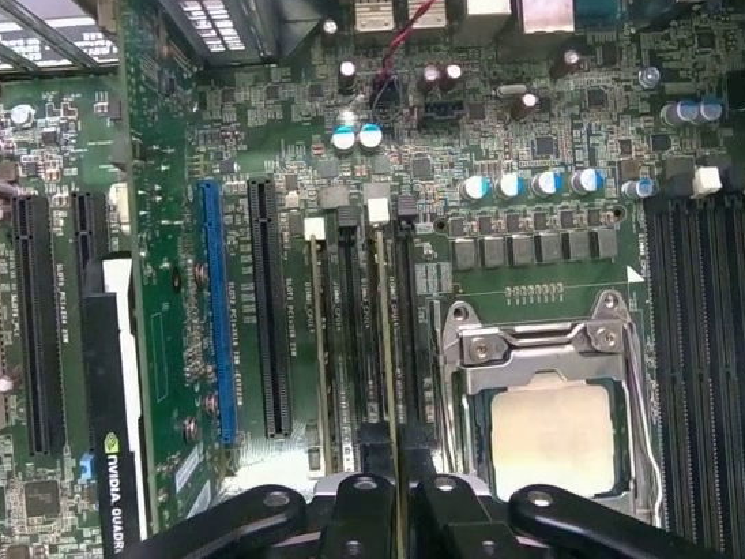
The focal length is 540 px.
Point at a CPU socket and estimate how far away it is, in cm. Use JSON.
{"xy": [552, 423], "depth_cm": 19.0}
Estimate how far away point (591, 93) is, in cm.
19.9
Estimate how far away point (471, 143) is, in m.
0.20
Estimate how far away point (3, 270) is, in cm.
19.0
